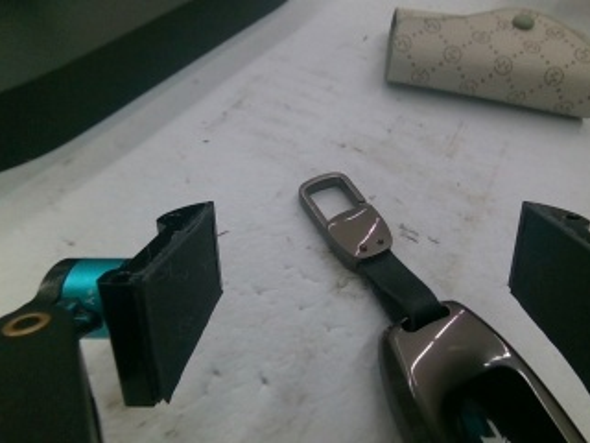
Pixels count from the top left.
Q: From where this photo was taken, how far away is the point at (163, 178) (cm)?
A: Around 16.7 cm.
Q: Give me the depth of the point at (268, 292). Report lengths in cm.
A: Around 13.5 cm.
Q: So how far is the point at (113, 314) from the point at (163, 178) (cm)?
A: Around 10.6 cm.
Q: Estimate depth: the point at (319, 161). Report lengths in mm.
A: Around 175 mm.
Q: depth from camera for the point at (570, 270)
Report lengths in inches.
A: Around 3.0 in.
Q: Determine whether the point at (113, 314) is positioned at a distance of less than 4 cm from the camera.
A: No.
